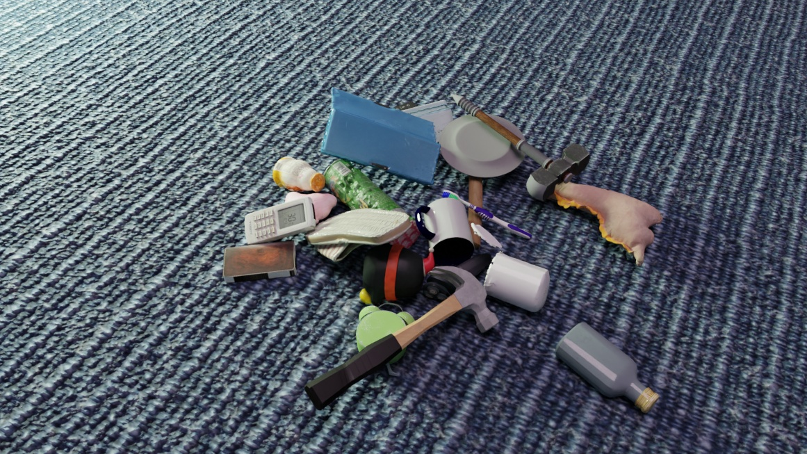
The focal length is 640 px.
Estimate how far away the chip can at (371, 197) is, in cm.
119.7
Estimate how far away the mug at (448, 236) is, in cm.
114.1
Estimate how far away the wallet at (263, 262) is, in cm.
112.7
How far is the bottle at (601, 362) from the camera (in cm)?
98.9
